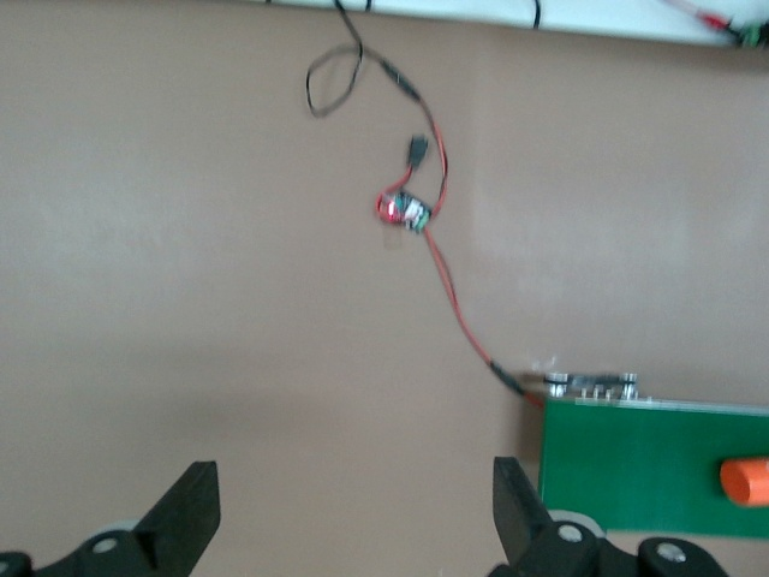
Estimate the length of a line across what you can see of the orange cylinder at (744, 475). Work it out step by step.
True span ≈ 4.7 cm
Endpoints: (744, 459), (744, 505)
Apparent span = 505 - 459 = 46 px
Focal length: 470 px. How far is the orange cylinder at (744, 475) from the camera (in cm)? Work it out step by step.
Depth = focal length * true span / apparent span = 470 * 4.7 / 46 = 48.0 cm
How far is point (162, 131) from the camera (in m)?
0.583
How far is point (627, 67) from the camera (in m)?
0.596
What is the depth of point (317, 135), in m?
0.588
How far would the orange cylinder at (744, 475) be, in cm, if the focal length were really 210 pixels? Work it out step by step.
Depth = focal length * true span / apparent span = 210 * 4.7 / 46 = 21.5 cm
